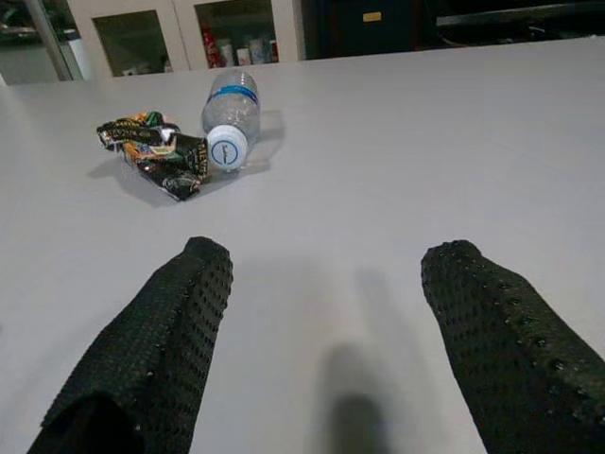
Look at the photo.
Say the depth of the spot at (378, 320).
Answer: 6.5 in.
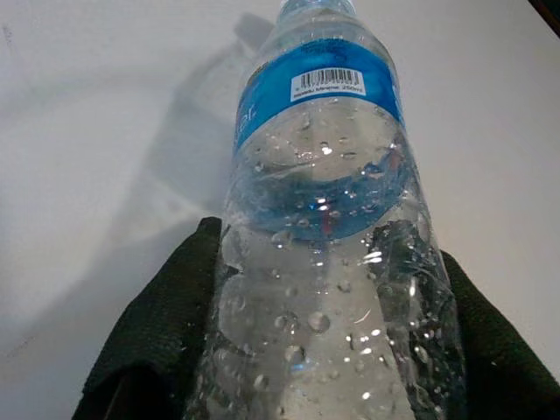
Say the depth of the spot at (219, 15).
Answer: 6.4 in.
